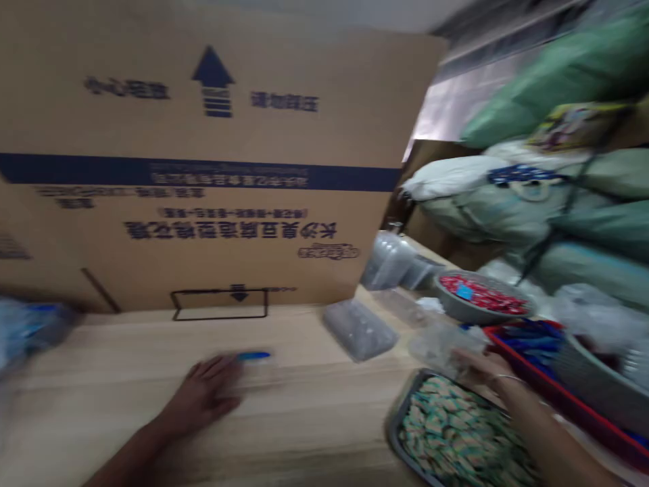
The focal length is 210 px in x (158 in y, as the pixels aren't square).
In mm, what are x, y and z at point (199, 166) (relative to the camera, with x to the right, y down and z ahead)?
(-203, -166, 321)

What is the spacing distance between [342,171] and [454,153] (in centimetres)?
129.1

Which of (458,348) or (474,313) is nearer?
(458,348)

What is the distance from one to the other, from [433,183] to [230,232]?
3.923 feet

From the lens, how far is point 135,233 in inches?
14.34

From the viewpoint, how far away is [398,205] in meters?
1.54

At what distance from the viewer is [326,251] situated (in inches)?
19.70

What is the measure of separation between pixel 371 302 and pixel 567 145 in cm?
117.6

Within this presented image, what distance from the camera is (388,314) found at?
66.3 cm

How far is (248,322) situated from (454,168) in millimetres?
1333

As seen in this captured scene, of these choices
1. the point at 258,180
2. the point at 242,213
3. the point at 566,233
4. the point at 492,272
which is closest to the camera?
the point at 258,180

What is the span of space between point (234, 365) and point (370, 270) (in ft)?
1.62

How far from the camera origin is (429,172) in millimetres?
1319

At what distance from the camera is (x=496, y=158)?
1.15 metres

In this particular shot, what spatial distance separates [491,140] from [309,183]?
126.0 centimetres

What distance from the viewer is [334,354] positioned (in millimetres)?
486

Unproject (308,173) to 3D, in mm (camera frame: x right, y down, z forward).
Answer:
(-31, -162, 372)

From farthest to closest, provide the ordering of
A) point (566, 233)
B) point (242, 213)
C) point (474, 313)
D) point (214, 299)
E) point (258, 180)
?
point (566, 233), point (474, 313), point (214, 299), point (242, 213), point (258, 180)

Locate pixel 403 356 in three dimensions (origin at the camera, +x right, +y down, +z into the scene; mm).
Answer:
(173, 338, 516)

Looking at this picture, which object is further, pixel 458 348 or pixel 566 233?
pixel 566 233

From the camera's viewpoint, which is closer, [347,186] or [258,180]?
[258,180]

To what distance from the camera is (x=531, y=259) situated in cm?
94.3

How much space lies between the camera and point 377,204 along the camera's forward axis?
0.46 meters
